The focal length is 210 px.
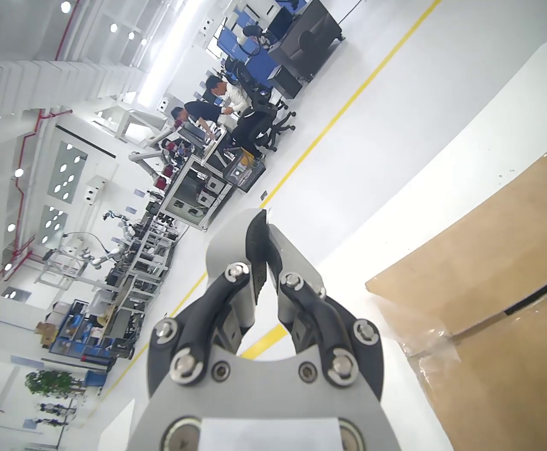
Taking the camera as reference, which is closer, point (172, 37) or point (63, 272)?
point (63, 272)

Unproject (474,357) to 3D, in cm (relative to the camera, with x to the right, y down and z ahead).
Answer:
(21.7, 14.2, 20.3)

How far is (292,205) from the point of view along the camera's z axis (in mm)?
1998

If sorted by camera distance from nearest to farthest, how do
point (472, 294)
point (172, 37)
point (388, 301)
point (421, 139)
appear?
point (472, 294) → point (388, 301) → point (421, 139) → point (172, 37)

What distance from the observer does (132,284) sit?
4.20m

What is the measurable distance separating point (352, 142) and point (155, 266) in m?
4.52

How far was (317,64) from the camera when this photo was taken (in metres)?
2.97

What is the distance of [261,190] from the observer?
267.0 centimetres

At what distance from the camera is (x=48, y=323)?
3.88 metres

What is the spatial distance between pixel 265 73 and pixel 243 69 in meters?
1.13

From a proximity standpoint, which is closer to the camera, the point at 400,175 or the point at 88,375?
the point at 400,175

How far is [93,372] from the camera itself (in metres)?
4.21

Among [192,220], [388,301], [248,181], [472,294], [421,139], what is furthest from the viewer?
[192,220]

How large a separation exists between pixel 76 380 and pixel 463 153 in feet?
23.69

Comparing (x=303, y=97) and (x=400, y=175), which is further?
(x=303, y=97)

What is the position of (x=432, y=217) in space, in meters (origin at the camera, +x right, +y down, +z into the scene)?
(0.356, -0.019, 0.455)

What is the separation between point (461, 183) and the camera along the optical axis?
17.19 inches

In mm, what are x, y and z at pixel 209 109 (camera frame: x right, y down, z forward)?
(-1009, -1815, 3149)

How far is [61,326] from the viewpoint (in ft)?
13.10

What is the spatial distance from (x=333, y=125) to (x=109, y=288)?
5.10 meters

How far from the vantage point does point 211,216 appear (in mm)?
3876

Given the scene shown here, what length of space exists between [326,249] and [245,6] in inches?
141.00

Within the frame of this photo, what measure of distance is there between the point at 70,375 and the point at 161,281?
117.68 inches
